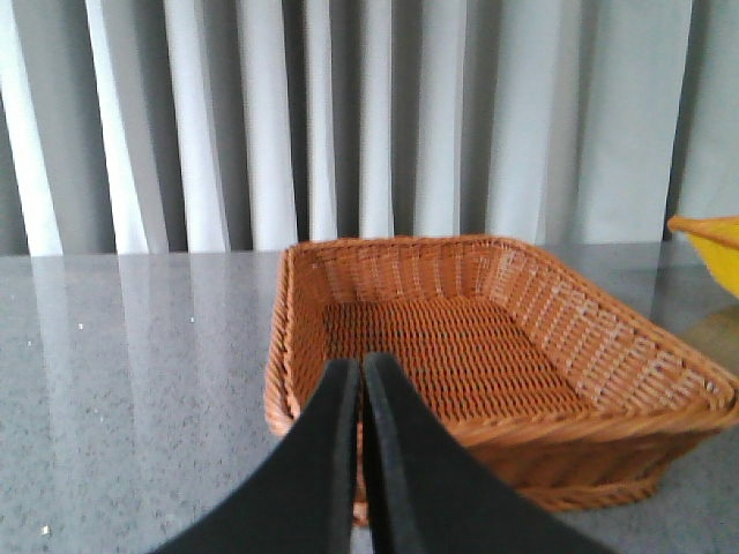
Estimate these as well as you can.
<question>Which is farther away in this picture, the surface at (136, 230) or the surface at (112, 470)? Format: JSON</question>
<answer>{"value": "surface at (136, 230)"}</answer>
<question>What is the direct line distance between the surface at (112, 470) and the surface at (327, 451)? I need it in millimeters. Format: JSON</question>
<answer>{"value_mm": 301}</answer>
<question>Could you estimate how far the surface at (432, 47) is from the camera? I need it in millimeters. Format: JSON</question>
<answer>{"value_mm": 715}</answer>
